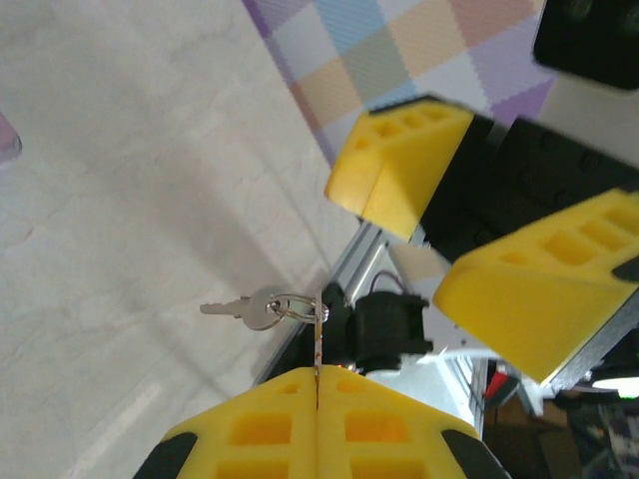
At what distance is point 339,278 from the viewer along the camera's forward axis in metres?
0.601

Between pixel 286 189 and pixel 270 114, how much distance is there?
11.5 cm

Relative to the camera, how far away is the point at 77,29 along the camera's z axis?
1.183 feet

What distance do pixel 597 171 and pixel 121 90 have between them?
39.8 centimetres

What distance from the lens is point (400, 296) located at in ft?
1.405

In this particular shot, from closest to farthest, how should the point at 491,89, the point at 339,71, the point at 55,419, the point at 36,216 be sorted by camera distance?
the point at 55,419
the point at 36,216
the point at 491,89
the point at 339,71

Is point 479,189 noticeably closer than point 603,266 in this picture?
No

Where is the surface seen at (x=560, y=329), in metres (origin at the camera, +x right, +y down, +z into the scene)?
(0.056, 0.020, 0.088)

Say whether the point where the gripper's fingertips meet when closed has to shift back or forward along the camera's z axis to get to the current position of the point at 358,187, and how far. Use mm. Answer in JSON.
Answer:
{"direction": "forward", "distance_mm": 41}

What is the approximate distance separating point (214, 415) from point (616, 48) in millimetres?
157

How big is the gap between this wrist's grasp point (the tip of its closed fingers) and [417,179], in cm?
8.9

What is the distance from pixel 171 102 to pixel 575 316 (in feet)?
1.431

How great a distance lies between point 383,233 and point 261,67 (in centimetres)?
37.1

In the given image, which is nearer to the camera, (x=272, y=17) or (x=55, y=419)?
(x=55, y=419)

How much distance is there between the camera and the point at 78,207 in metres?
0.319

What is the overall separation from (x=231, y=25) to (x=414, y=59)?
0.901ft

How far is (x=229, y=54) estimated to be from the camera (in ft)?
1.737

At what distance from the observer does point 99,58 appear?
37.1 centimetres

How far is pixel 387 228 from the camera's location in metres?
0.158

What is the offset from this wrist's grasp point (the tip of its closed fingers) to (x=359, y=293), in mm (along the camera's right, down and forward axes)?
(73, 51, 540)

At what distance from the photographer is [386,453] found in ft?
0.189

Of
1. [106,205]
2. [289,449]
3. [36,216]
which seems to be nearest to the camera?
[289,449]

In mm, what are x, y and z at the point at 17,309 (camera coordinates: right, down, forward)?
(-205, 48, 269)

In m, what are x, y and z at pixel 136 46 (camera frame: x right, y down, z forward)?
(-0.187, -0.205, 0.409)

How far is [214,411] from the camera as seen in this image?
0.069 meters

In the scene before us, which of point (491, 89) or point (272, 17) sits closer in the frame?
point (491, 89)

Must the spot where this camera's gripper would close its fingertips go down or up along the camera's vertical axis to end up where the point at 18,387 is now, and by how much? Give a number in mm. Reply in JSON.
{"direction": "down", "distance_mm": 63}
